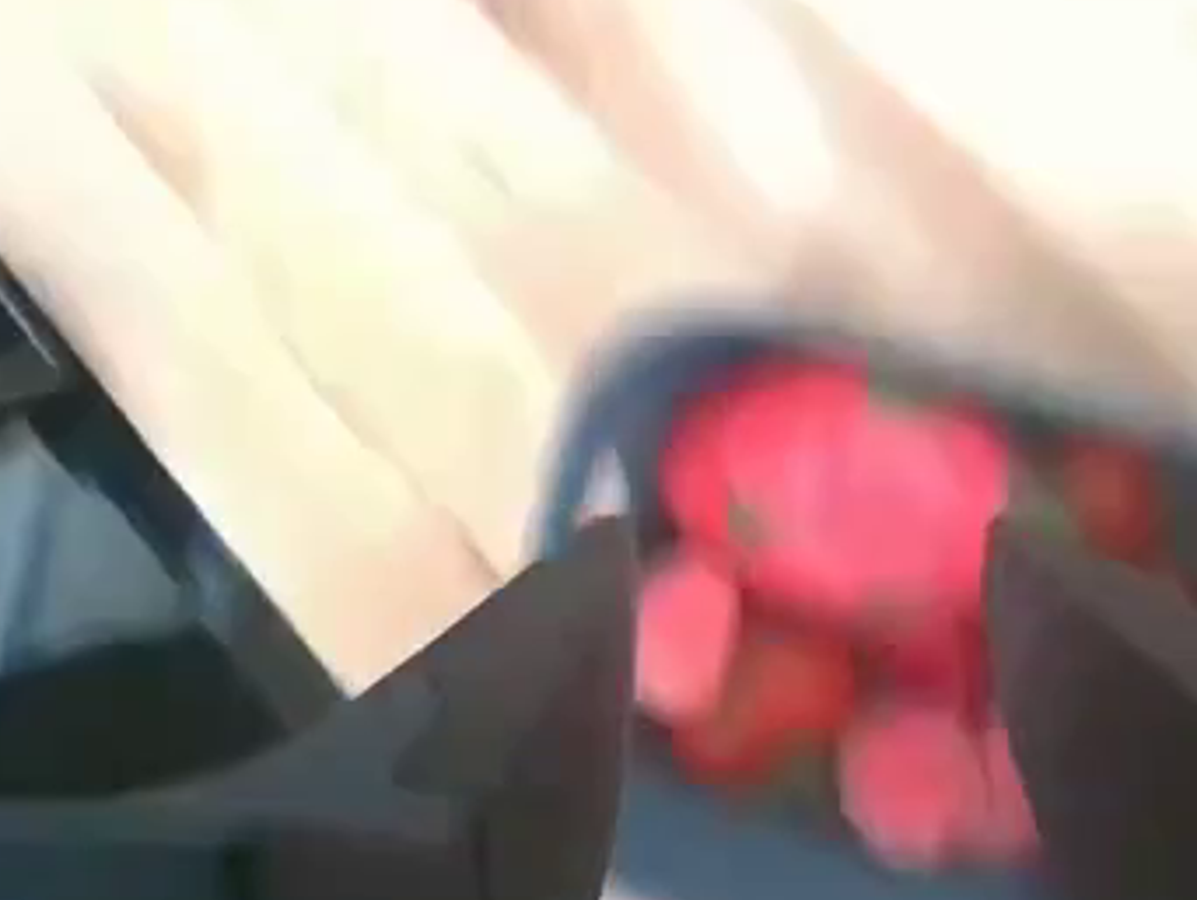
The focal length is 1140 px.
How wide is the strawberry located at 778,716 from the gripper's point of view?
0.021 m.
